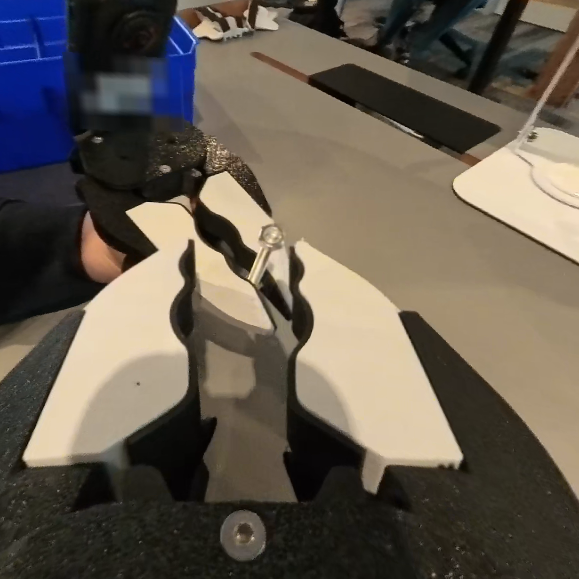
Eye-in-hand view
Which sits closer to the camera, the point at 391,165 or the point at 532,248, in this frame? The point at 532,248
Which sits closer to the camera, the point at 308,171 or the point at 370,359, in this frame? The point at 370,359
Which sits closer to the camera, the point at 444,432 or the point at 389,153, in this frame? The point at 444,432
